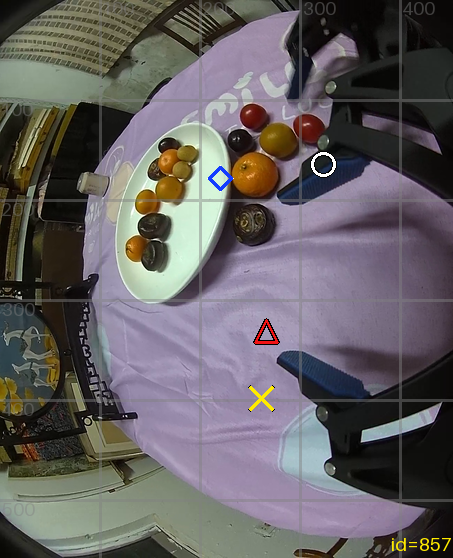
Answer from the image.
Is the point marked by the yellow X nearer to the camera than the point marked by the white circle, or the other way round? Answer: point marked by the white circle
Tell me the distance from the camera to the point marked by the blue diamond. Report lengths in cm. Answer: 22.8
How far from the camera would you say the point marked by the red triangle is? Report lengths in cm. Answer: 18.9
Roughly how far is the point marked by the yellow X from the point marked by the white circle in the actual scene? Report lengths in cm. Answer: 20.0
